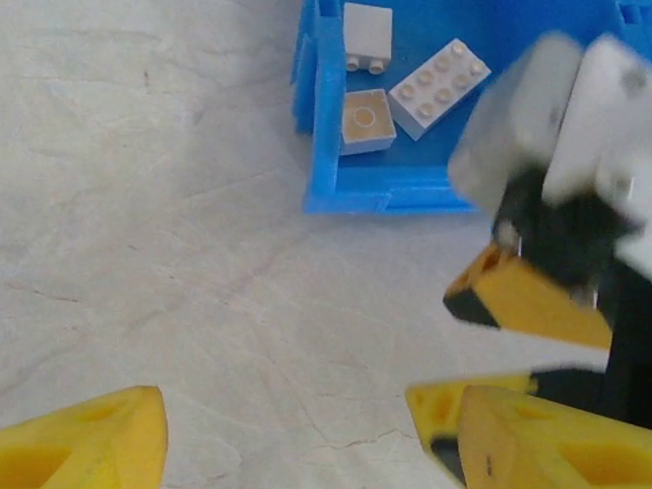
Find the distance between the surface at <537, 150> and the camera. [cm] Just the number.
9.9
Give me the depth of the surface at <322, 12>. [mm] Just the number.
222
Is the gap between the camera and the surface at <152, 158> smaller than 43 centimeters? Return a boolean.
true
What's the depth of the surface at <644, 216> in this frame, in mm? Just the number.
97
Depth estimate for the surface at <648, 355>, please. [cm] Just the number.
12.3
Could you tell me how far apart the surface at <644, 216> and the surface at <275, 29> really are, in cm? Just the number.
29.5
